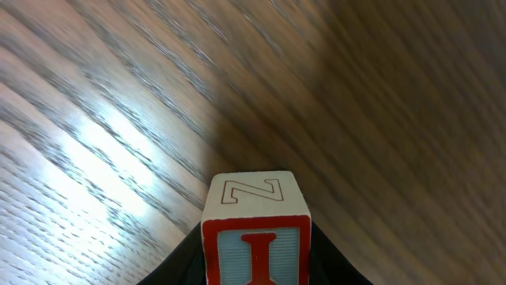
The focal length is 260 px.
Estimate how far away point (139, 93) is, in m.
0.09
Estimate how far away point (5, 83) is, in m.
0.08
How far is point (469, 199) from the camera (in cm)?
11.5
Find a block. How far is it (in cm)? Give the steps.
Pixel: (255, 225)
Edge pixels: (202, 228), (310, 228)
Apparent size = 310 − 202 = 108 px
Physical size ≈ 3.0 cm
Depth = focal length × physical size / apparent size = 260 × 3.0 / 108 = 7.2 cm
